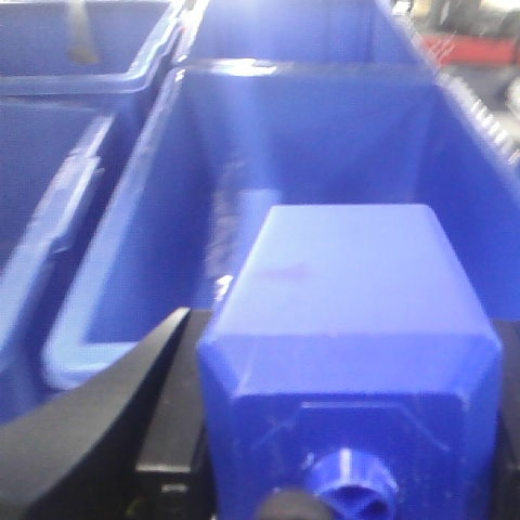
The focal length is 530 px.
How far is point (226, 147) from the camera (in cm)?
71.1
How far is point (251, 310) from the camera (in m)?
0.09
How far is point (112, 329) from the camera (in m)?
0.35
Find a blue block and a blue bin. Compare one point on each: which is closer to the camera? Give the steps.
Blue block: at (350, 351), depth ≈ 7.5 cm
Blue bin: at (236, 141), depth ≈ 70.7 cm
Comparison: 7.5 < 70.7
Closer to the camera: blue block
